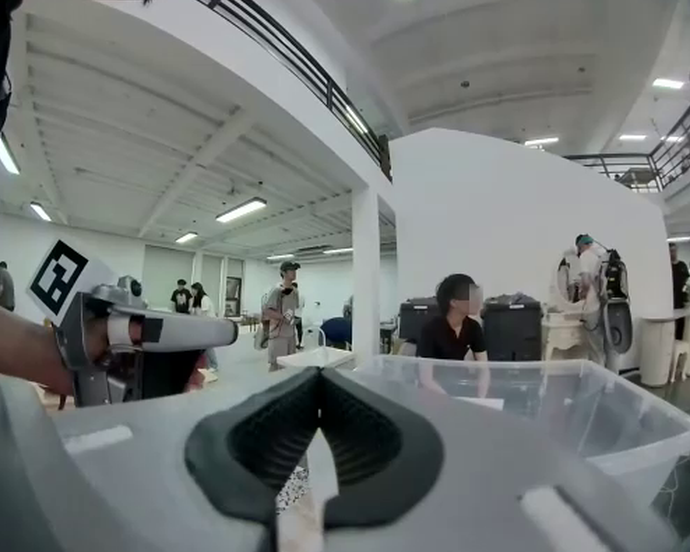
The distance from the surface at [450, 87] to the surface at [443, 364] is 20.1 feet.
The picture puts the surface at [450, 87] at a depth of 12.3 feet.
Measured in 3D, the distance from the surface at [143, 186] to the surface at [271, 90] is 8.6 feet.
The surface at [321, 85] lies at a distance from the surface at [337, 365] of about 10.0 feet.
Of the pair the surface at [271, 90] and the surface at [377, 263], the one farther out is the surface at [377, 263].
